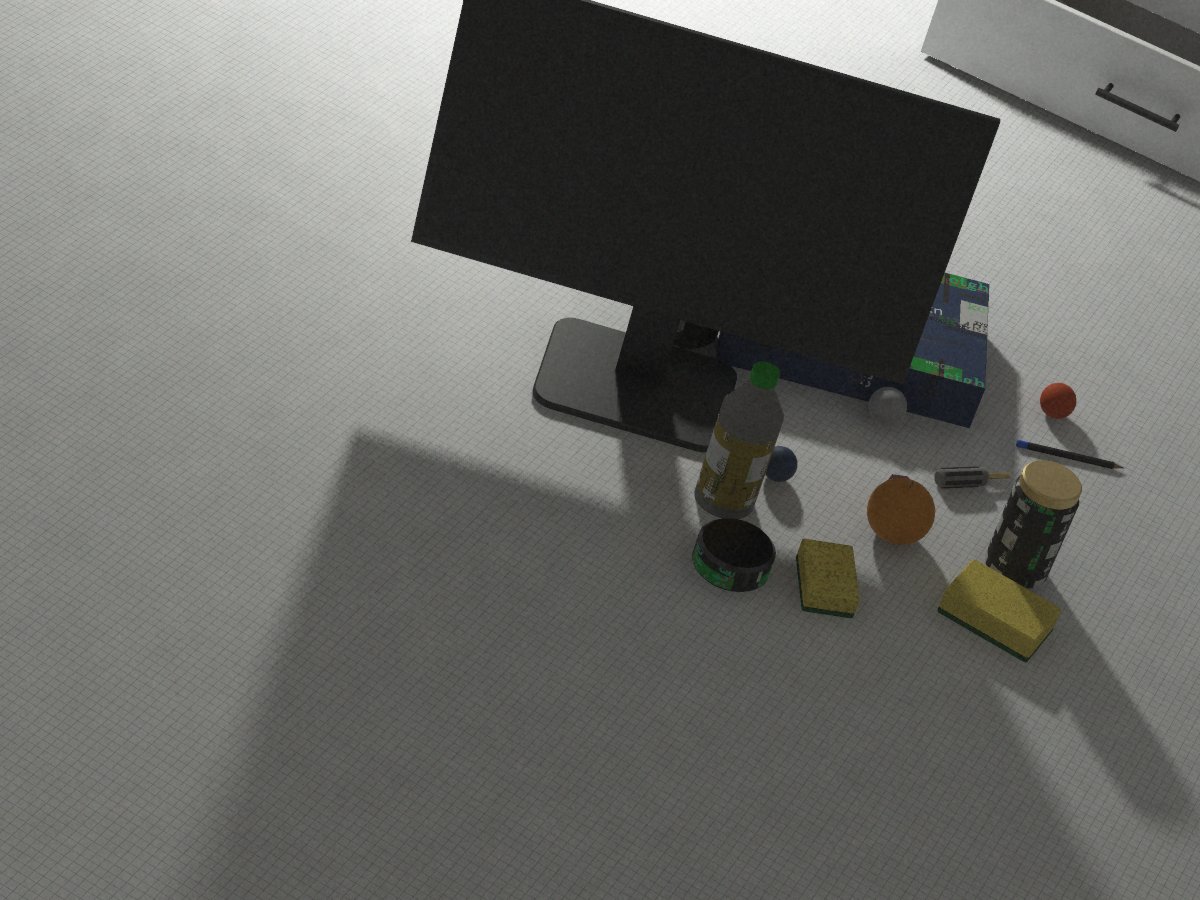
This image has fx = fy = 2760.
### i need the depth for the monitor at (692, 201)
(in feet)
about 9.8 ft

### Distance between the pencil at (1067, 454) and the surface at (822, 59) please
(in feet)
about 2.7 ft

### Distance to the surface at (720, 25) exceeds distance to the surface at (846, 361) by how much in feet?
about 2.4 ft

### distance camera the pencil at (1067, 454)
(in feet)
about 10.5 ft

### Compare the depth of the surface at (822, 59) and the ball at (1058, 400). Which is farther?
the surface at (822, 59)

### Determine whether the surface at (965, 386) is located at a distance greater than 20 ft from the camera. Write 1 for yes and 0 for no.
0

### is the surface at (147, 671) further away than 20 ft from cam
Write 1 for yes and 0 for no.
0

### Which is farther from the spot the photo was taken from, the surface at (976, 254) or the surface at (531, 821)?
the surface at (976, 254)

